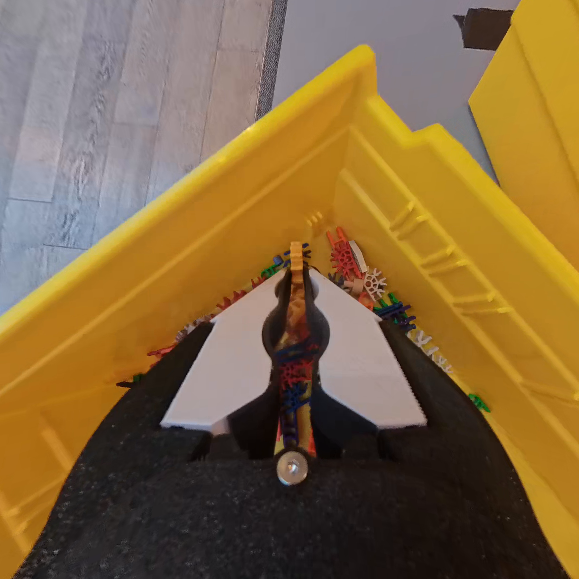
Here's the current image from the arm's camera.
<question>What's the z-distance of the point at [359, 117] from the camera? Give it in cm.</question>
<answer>10.2</answer>
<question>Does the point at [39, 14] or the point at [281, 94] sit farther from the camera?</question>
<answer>point at [39, 14]</answer>
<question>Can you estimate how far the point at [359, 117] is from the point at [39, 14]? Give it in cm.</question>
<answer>167.3</answer>
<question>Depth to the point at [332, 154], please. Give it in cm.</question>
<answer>11.9</answer>
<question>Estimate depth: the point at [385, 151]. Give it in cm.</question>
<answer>10.2</answer>
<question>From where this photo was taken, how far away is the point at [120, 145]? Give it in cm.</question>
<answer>98.7</answer>
